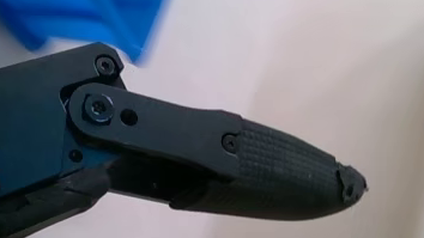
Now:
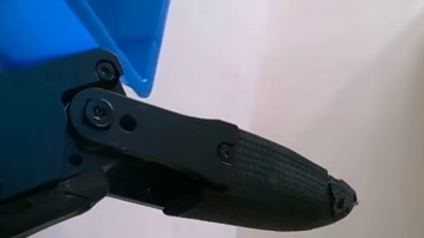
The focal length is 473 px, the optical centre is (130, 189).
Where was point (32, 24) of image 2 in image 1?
out of view
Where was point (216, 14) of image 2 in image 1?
out of view
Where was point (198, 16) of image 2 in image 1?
out of view
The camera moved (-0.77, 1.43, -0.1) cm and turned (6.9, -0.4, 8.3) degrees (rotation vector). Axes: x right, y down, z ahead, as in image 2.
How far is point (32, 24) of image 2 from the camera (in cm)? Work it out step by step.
Same point in image 1: out of view, so can't triangulate
Estimated depth ≈ 21.1 cm
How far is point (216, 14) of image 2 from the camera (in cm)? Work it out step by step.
Same point in image 1: out of view, so can't triangulate
Estimated depth ≈ 53.3 cm
